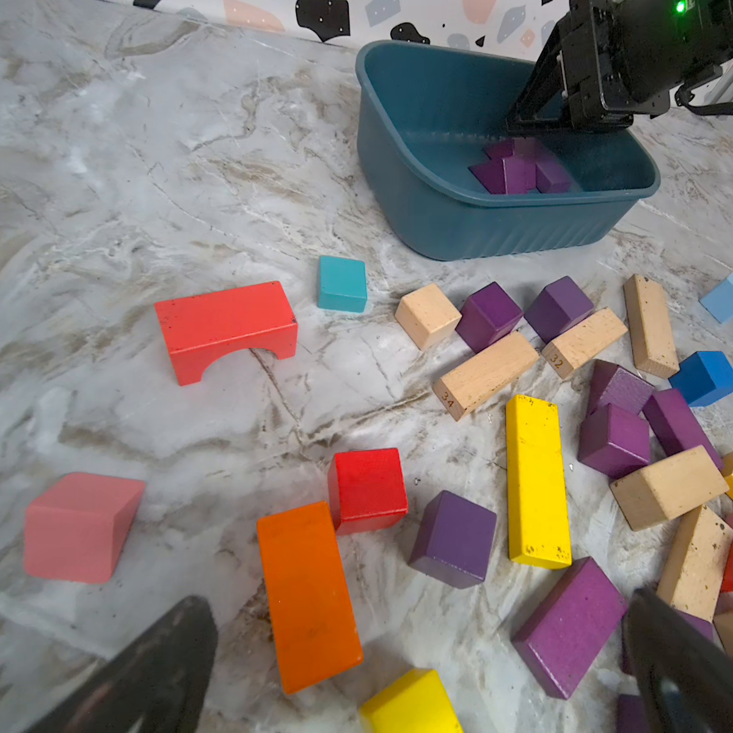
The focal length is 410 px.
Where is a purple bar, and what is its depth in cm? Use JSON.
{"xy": [559, 642], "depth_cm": 19.0}
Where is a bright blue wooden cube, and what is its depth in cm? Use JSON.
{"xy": [706, 380], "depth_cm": 29.4}
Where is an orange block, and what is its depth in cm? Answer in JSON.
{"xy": [315, 632], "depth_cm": 15.0}
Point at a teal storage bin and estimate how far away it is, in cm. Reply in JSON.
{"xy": [437, 95], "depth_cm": 34.1}
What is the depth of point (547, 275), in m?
0.335
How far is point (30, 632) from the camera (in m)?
0.147
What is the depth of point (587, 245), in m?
0.373
